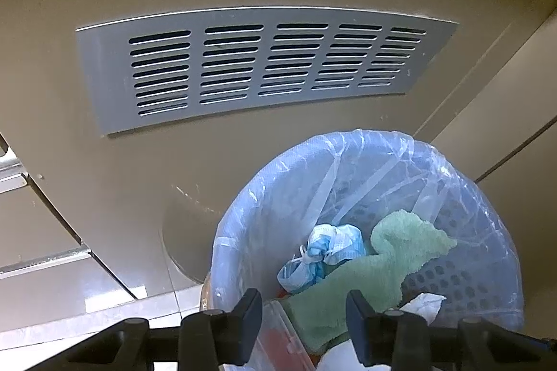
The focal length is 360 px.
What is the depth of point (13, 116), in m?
0.14
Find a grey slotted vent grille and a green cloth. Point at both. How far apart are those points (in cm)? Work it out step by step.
Grey slotted vent grille: at (180, 65), depth ≈ 16.8 cm
Green cloth: at (404, 242), depth ≈ 32.3 cm
Offset in the image plane ≈ 18.9 cm
Depth offset = 32.3 − 16.8 = 15.5 cm
Total distance = √(offset in the image plane² + depth offset²) = √(18.9² + 15.5²) = 24.4 cm
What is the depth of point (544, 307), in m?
0.29
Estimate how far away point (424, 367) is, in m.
0.07
